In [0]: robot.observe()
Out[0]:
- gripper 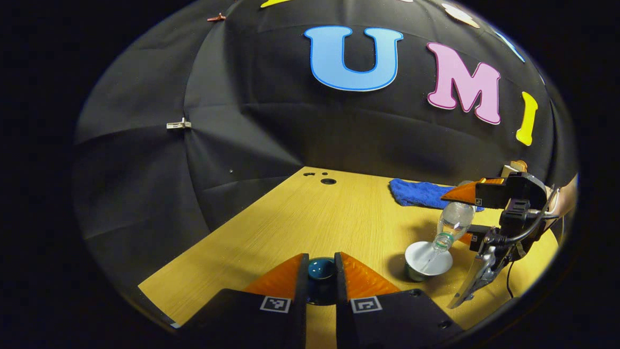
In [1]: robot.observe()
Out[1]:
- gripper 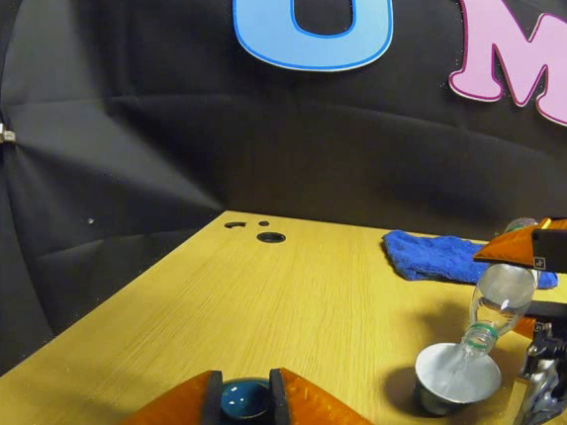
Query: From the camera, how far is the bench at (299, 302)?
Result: 38.9cm
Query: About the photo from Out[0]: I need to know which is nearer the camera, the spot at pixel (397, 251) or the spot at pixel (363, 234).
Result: The spot at pixel (397, 251)
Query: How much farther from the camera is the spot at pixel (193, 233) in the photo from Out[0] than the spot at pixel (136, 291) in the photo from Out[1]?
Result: 19.0cm
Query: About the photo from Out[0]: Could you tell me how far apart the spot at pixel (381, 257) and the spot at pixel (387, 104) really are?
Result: 51.8cm
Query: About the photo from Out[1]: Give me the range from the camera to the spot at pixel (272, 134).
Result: 61.2cm
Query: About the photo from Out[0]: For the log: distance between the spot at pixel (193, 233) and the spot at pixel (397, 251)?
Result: 74.0cm
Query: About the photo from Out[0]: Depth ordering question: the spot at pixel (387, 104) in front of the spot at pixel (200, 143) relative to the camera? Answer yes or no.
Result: Yes
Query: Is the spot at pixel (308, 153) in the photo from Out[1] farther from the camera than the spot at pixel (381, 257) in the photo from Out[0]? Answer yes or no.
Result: Yes
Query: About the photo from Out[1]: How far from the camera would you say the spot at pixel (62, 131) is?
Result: 54.1cm
